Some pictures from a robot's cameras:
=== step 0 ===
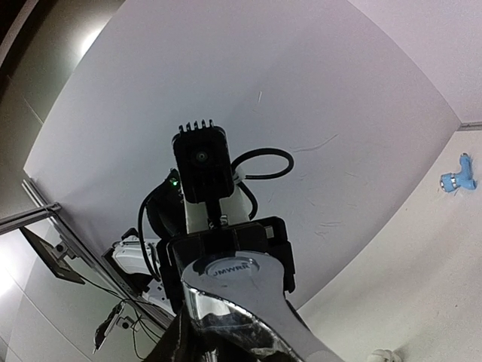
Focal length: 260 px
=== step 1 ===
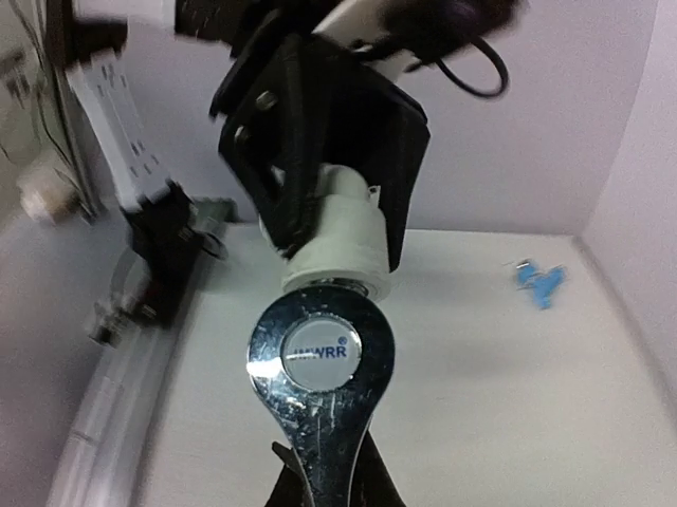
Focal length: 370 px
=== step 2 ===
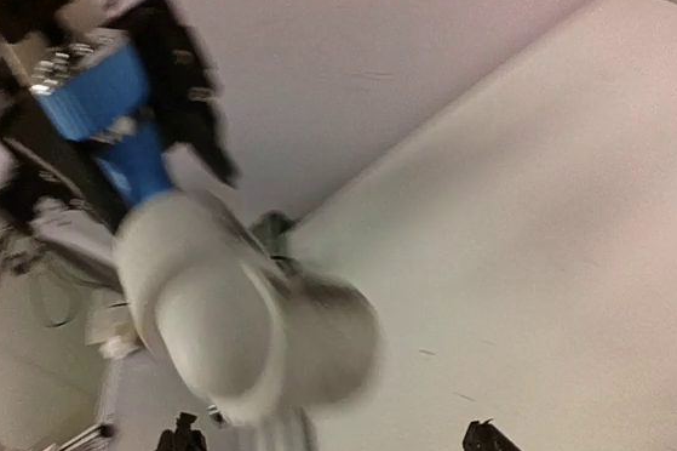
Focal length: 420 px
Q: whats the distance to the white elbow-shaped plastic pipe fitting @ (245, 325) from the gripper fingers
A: The white elbow-shaped plastic pipe fitting @ (245, 325) lies roughly 4.2 cm from the fingertips.
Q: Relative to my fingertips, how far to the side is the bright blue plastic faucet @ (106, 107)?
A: The arm's lateral step to align the jaws with the bright blue plastic faucet @ (106, 107) is 7.8 cm to the left.
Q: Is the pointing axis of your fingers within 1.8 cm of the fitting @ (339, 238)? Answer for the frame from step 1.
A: no
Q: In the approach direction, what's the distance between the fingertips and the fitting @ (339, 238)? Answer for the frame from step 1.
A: Ignoring sideways offset, the fitting @ (339, 238) is ahead of the fingertips along the gripper's axis by 4.1 cm.
